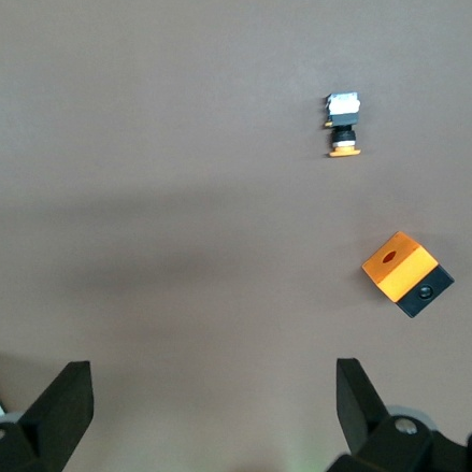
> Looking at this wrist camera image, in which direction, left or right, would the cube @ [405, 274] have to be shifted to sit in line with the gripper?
Left
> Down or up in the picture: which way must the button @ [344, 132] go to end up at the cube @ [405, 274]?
Down
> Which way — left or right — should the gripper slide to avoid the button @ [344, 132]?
Left
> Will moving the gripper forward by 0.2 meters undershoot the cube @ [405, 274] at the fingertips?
Yes
